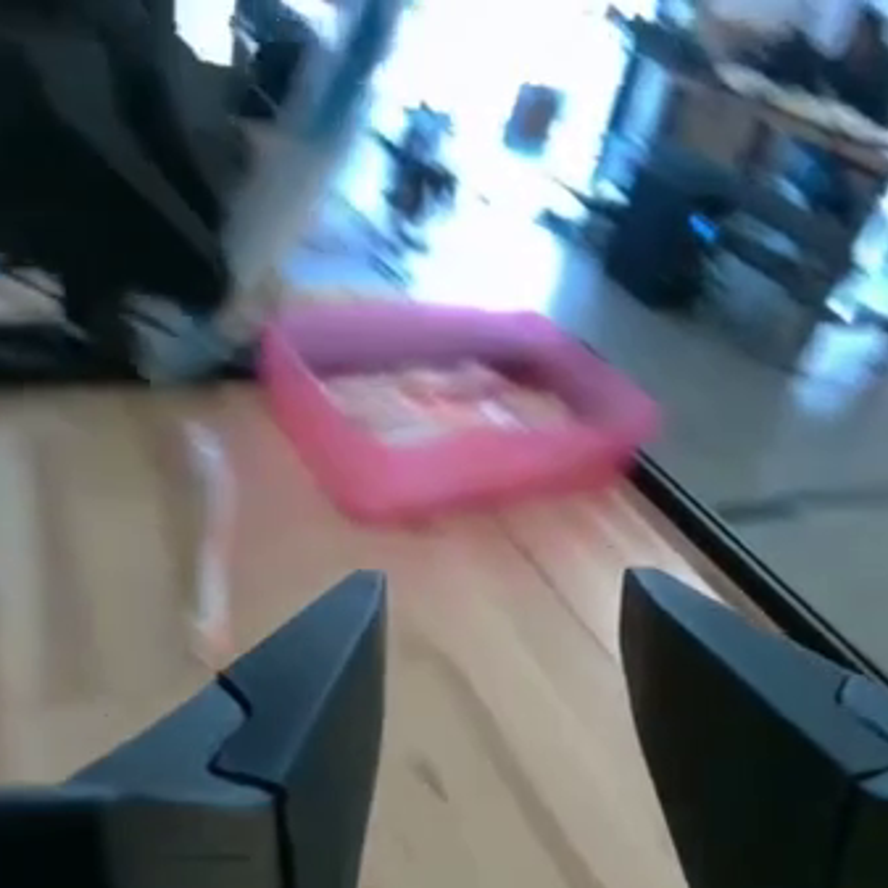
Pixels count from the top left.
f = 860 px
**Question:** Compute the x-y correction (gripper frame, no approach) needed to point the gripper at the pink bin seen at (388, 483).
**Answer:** 1.7 inches left, 5.5 inches down

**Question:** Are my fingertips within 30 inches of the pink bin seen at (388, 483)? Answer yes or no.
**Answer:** Yes

